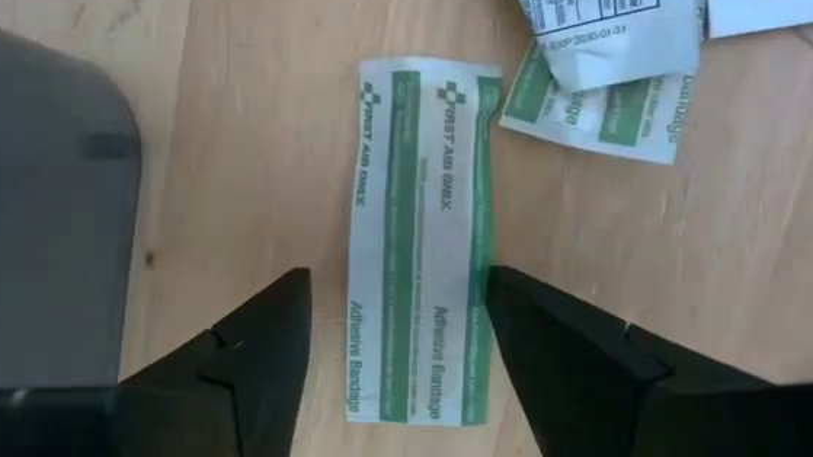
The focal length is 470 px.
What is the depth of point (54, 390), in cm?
3.6
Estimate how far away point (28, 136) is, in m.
0.09
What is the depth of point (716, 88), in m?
0.10
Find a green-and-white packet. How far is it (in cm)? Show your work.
Position in the image: (419, 334)
Endpoints: (415, 422), (429, 59)
Span in the image = √((429 - 415)² + (422 - 59)²) = 363 px
Actual span ≈ 8.5 cm
Depth = focal length × actual span / span in the image = 470 × 8.5 / 363 = 11.0 cm
